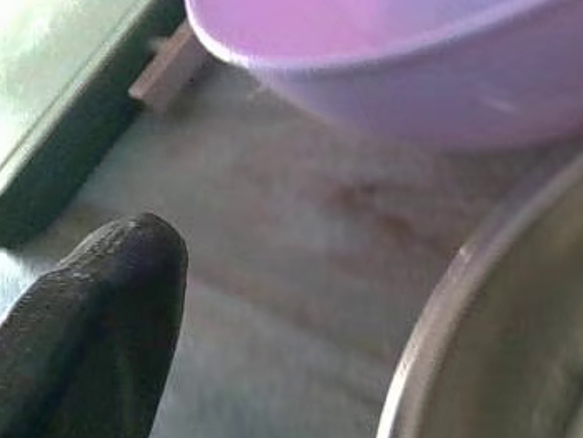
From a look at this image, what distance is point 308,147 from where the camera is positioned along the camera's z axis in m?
0.201

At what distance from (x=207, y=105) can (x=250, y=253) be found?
3.08 inches

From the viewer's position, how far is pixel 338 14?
0.182 m

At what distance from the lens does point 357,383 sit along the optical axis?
14.5cm

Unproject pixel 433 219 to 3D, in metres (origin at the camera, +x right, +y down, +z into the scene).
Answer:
(0.034, 0.000, 0.157)

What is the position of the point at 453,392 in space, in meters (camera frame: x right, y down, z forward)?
(0.028, 0.030, 0.114)

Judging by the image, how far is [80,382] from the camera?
67 mm

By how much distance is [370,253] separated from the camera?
0.164 m

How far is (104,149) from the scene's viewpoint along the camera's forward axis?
27.8cm

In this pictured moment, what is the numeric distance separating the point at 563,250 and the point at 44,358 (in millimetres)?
88

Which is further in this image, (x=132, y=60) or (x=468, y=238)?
(x=132, y=60)

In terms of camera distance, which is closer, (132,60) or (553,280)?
(553,280)

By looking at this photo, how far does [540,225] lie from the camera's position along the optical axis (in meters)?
0.118

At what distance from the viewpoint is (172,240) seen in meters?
0.092

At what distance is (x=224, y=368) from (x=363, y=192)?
5.8cm

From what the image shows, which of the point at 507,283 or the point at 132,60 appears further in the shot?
the point at 132,60

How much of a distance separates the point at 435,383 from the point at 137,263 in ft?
0.196
